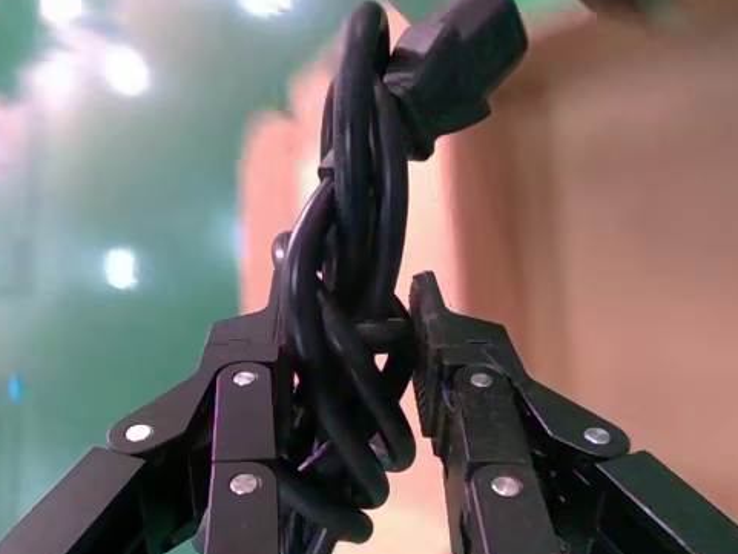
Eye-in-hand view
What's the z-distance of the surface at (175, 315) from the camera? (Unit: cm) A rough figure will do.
58 centimetres, roughly.
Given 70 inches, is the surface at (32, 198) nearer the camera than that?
yes
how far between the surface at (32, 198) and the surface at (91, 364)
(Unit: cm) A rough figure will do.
26 centimetres
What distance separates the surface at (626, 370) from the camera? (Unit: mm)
Roughly 327 millimetres.
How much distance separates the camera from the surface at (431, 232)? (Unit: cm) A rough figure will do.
About 35 centimetres.
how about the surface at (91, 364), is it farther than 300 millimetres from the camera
yes
